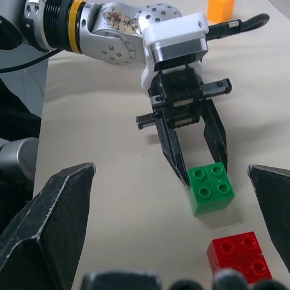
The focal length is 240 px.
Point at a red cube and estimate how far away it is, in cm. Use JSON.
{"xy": [238, 256], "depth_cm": 15.9}
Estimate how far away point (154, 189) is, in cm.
22.2
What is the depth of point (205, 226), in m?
0.20
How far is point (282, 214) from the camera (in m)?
0.08
